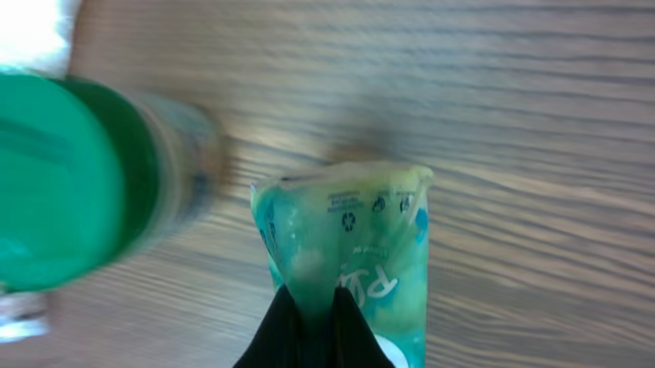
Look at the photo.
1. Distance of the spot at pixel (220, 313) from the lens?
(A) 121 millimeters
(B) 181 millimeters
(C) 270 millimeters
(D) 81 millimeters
(B) 181 millimeters
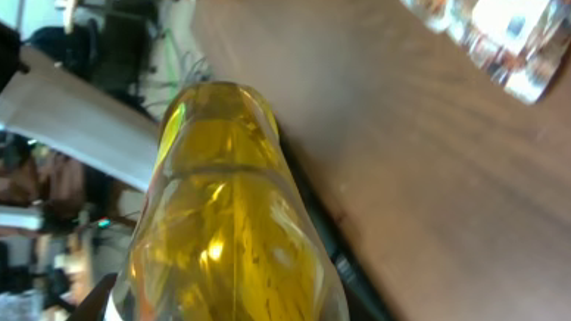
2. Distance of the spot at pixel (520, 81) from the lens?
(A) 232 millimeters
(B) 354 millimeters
(B) 354 millimeters
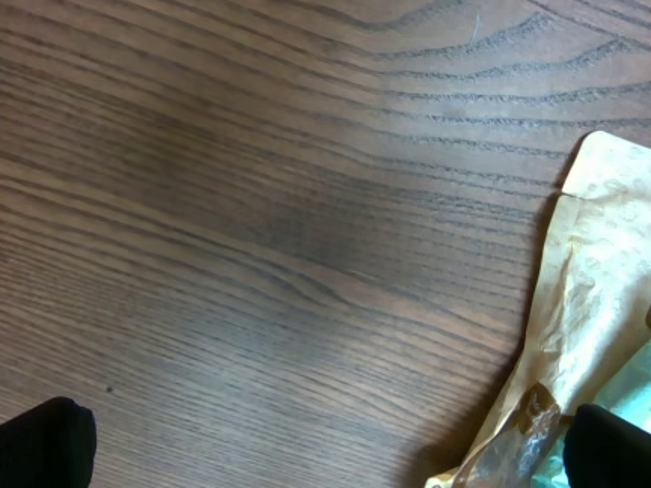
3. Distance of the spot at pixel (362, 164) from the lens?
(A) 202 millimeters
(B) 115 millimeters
(A) 202 millimeters
